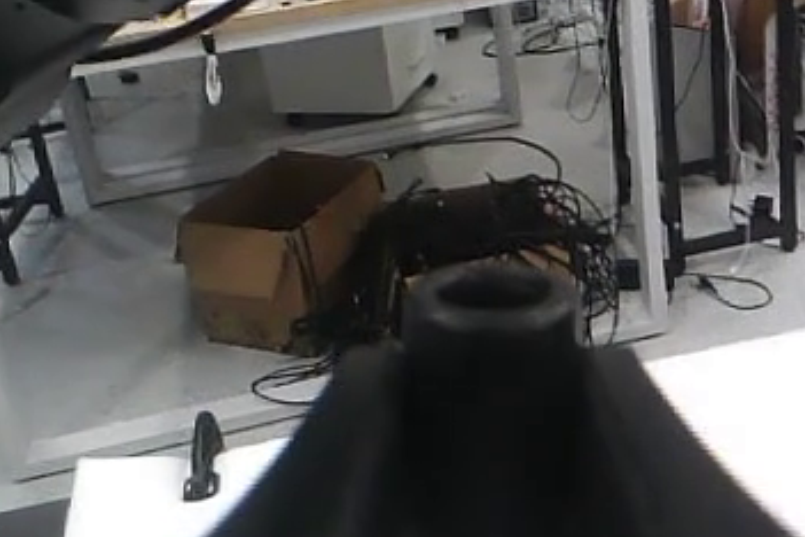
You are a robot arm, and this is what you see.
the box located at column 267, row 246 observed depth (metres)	2.110
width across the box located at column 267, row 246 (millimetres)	457
